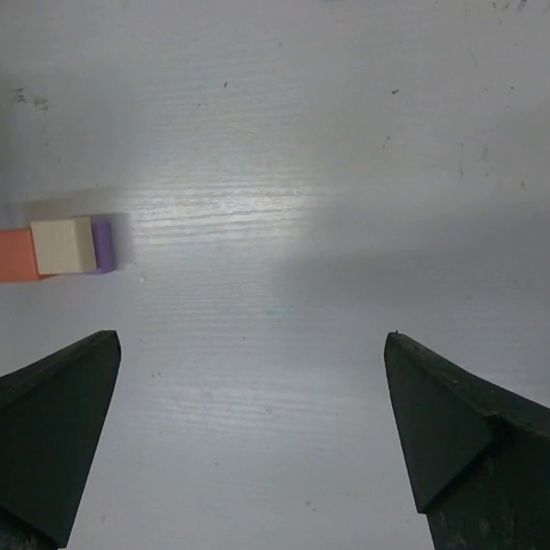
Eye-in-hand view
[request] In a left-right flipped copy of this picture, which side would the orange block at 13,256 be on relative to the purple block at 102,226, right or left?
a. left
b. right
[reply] b
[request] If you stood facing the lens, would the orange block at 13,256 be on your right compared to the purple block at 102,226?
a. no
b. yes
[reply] b
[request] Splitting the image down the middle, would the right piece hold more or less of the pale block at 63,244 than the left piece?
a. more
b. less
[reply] b
